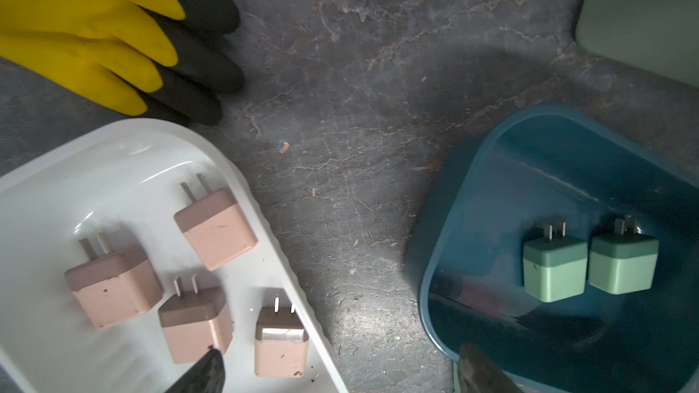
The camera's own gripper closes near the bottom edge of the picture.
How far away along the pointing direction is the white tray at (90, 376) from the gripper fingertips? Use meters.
0.054 m ahead.
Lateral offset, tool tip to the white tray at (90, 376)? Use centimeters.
16.8 cm left or so.
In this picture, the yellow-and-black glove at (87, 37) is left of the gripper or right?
Going by the photo, left.
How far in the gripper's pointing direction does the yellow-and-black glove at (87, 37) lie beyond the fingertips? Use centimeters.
Roughly 13.6 cm ahead of the tips.
